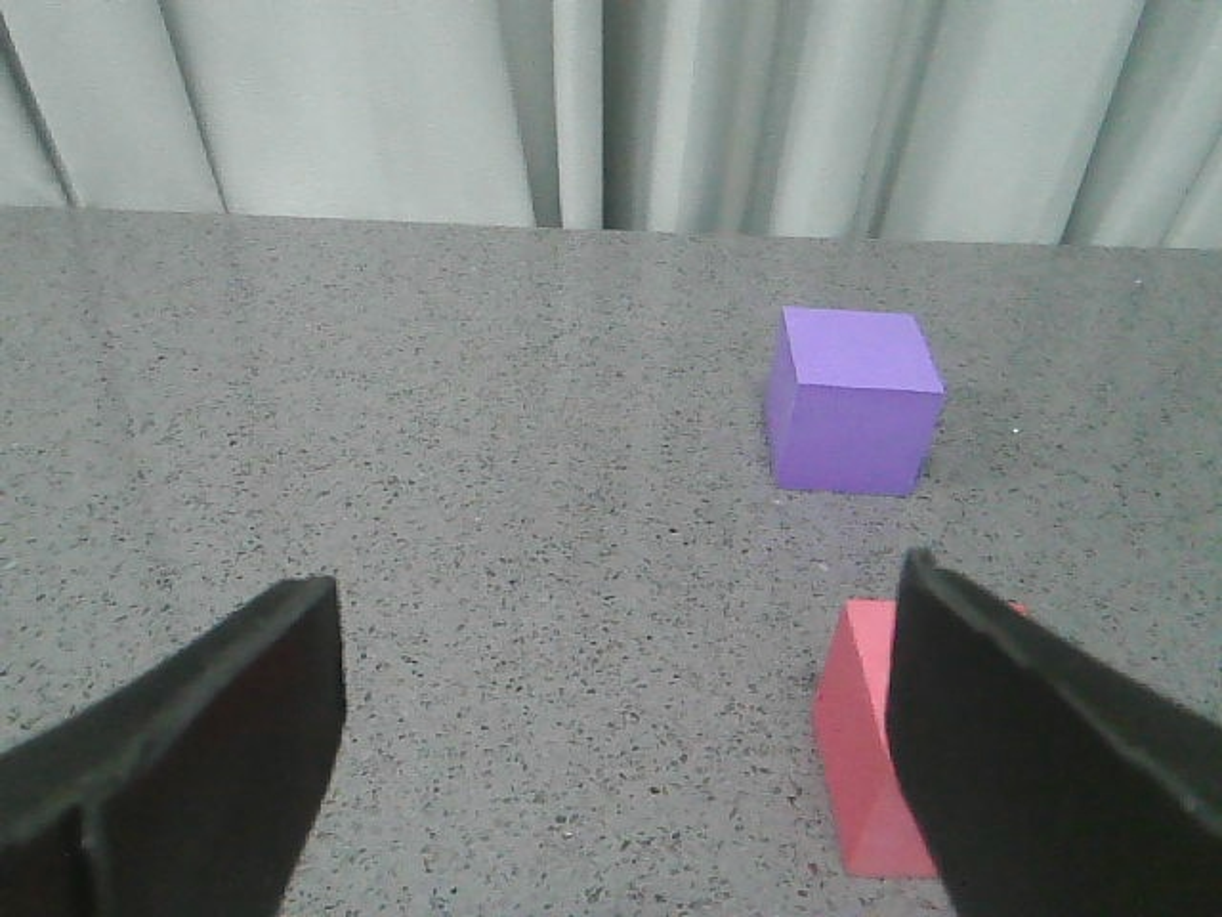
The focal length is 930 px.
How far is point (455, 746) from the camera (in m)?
0.315
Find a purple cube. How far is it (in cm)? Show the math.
Position in the image: (854, 390)
Opposite edges: (849, 492), (860, 312)
Size in pixels = sqrt((860 - 849)^2 + (492 - 312)^2) = 180 px
True size: about 8.2 cm
Distance = focal length * true size / size in pixels = 930 * 8.2 / 180 = 42.4 cm
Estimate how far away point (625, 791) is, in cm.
30.5
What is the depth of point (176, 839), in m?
0.072
